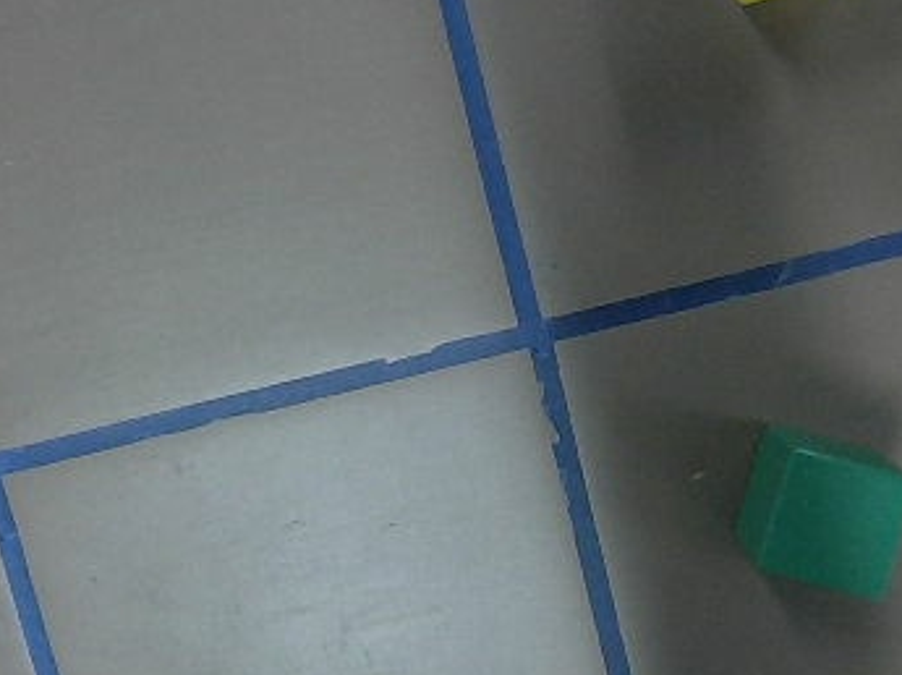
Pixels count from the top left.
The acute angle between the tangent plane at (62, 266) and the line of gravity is 90 deg.
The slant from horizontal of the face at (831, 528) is 4 deg.
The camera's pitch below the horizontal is 82 deg.
